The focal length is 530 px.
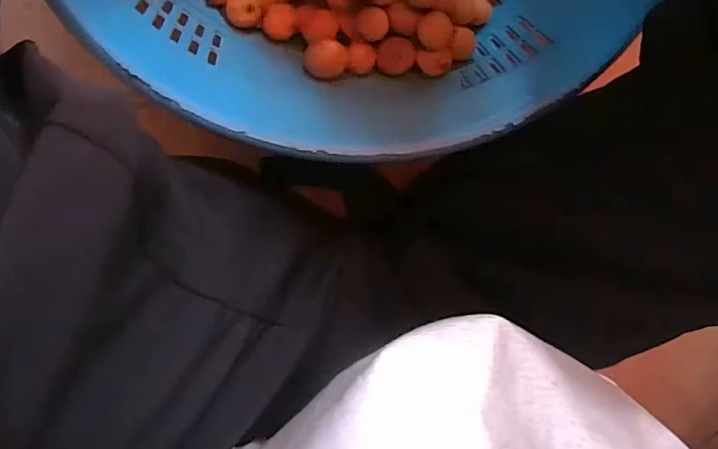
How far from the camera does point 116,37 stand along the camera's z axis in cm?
21.5

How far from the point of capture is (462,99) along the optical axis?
296 mm

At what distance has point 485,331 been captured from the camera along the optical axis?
8.33 inches

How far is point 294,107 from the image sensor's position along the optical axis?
0.28 meters

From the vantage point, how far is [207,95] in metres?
0.25

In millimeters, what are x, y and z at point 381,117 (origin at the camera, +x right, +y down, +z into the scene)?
(13, -60, 292)

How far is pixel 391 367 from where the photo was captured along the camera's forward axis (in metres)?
0.19

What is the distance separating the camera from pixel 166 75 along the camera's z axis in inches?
9.15

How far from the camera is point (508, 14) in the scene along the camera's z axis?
31.6cm

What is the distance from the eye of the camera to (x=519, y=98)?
28.8cm
